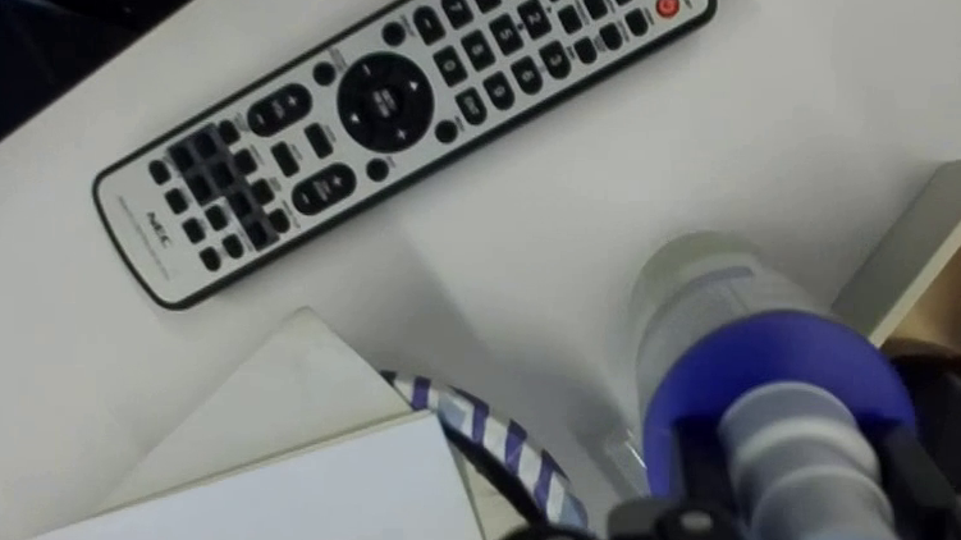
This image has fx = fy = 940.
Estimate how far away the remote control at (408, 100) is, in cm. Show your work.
Real size ~ 4.8 cm
Edges: (366, 22), (443, 163)
Apparent size = sqrt((443 - 366)**2 + (163 - 22)**2) = 161 px
Distance = focal length * real size / apparent size = 940 * 4.8 / 161 = 28.0 cm
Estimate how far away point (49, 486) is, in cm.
33.0
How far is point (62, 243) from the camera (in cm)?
31.7
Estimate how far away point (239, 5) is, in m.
0.305
